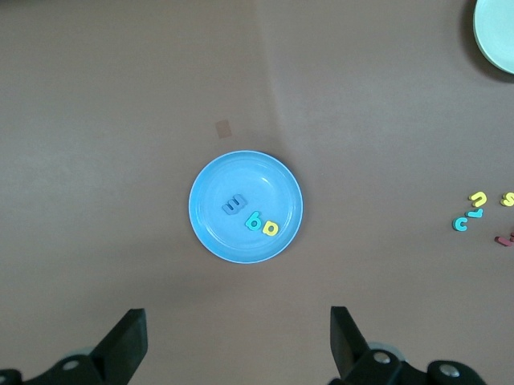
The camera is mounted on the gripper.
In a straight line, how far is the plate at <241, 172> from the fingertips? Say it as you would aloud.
Forty-one centimetres.
